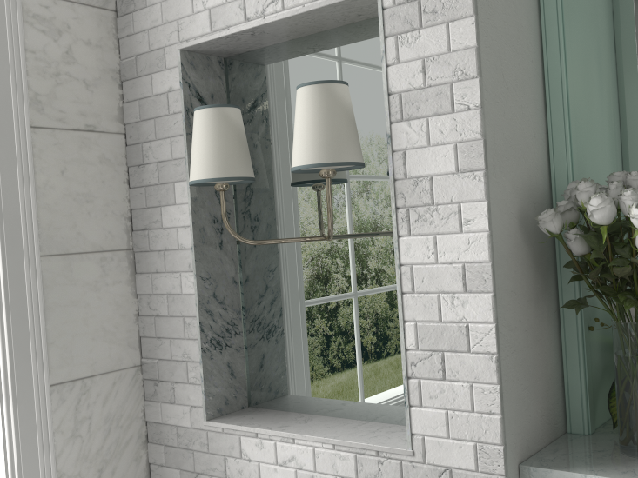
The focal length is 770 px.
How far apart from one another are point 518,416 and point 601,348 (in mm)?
430

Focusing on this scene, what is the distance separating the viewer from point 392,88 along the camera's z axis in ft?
5.92

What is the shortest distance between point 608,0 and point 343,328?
3.97ft

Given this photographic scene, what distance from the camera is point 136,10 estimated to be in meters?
2.36

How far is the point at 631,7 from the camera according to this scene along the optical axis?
222 cm

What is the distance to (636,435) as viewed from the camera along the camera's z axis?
1721mm

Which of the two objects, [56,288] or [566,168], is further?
[56,288]

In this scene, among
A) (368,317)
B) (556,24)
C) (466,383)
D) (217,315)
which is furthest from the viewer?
(217,315)

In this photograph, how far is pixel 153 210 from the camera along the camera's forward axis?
2347 mm

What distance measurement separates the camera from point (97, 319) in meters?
2.30

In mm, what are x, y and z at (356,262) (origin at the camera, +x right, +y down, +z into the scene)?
(103, 66, 2118)

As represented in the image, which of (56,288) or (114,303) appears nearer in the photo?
(56,288)

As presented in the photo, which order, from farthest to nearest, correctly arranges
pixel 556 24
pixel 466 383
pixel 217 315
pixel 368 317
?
pixel 217 315 > pixel 368 317 > pixel 556 24 > pixel 466 383

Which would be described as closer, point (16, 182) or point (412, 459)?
point (412, 459)

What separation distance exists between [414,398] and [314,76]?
940 millimetres

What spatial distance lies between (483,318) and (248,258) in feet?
2.93

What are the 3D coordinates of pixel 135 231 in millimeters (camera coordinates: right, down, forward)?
(-575, -23, 2409)

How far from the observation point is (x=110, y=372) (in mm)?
2327

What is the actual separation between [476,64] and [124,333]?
4.43 ft

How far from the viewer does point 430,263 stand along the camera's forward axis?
5.81ft

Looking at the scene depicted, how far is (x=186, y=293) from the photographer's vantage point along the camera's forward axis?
2277mm

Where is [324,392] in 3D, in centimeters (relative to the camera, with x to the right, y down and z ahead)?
(1, 44, 221)

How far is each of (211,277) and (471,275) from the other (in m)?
0.88
